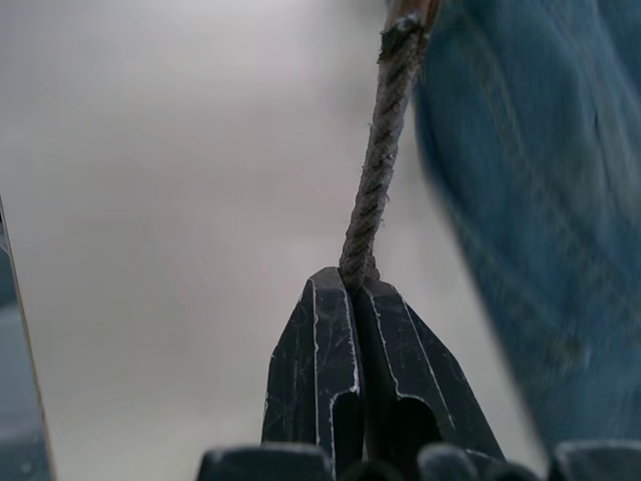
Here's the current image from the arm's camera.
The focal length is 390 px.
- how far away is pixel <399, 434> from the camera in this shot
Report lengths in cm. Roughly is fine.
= 6
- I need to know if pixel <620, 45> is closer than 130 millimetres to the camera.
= no
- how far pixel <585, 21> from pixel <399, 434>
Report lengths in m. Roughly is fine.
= 0.24
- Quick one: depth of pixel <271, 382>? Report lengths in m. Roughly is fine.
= 0.06
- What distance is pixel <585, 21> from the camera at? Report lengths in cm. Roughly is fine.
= 20
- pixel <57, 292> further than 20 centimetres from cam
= no
